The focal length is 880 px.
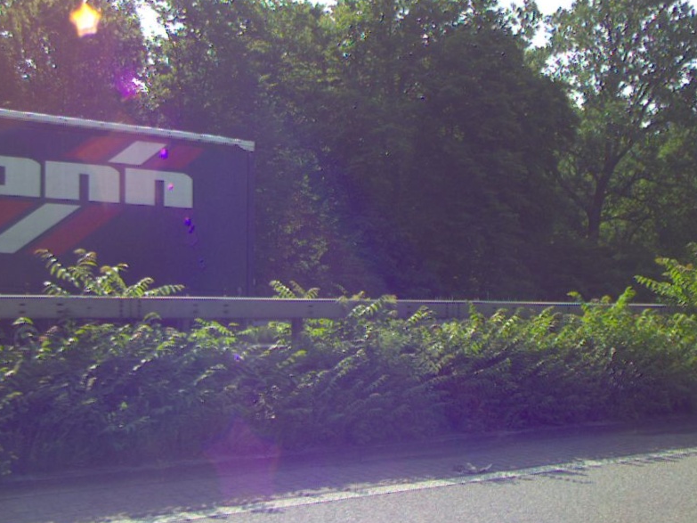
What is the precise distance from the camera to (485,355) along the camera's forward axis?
9854mm

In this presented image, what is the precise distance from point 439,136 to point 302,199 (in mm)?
29729

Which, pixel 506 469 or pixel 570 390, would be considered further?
pixel 570 390

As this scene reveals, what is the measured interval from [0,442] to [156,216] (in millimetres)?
9224

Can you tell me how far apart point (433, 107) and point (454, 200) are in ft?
16.8

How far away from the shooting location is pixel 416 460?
7622mm

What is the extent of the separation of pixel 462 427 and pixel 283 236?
8420 millimetres

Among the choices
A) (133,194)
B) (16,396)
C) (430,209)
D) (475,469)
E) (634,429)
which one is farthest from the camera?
(430,209)

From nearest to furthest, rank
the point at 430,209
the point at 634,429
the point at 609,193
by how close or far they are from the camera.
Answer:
the point at 634,429 → the point at 430,209 → the point at 609,193

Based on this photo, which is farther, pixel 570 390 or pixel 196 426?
pixel 570 390

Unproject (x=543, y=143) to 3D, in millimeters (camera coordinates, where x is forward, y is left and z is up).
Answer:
(48213, -9955, 5878)

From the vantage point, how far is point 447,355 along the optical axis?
29.7ft

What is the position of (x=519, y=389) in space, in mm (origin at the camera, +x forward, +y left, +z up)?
(9648, -1769, -1313)

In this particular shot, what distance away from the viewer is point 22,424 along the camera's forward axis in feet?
21.0

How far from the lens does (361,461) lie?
7.46 m

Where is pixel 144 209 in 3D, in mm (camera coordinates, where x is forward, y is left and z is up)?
(14799, 3514, 859)

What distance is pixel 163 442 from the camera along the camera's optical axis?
273 inches

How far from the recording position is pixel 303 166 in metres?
17.1

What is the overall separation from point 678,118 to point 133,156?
45917 millimetres

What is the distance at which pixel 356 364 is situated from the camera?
27.7ft

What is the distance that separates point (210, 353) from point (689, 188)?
51371 mm

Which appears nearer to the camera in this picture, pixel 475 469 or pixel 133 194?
pixel 475 469

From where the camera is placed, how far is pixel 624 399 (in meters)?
10.6
